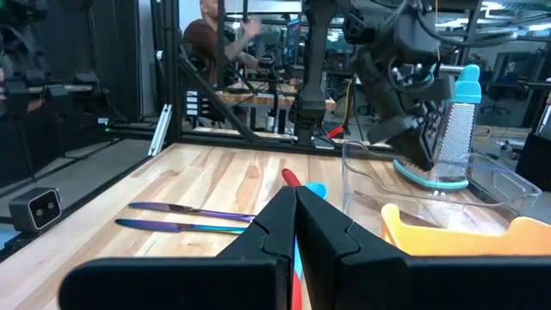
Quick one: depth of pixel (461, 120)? Around 54.5cm.
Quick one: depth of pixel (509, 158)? Around 339.3cm.
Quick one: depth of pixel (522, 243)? Around 34.7cm.
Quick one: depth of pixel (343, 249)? Around 6.1cm.
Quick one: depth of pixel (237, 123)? Around 77.1cm.
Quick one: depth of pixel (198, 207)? Around 47.3cm.
